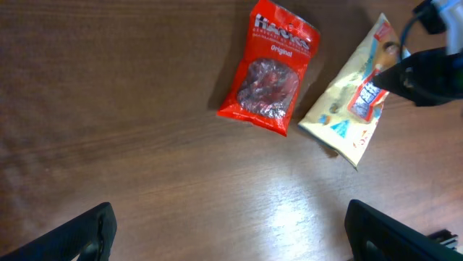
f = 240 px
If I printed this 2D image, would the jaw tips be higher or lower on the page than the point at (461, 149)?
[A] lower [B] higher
A
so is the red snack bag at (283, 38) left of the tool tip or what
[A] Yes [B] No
B
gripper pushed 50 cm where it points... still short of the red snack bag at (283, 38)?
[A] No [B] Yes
A
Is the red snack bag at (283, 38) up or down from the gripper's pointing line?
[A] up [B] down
A
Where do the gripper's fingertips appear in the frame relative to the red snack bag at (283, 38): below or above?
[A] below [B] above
A
